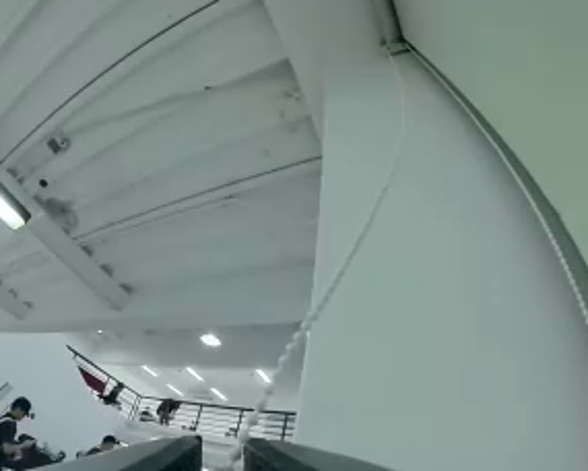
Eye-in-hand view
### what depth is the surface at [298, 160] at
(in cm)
135

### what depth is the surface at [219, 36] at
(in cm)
103

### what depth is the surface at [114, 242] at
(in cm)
181

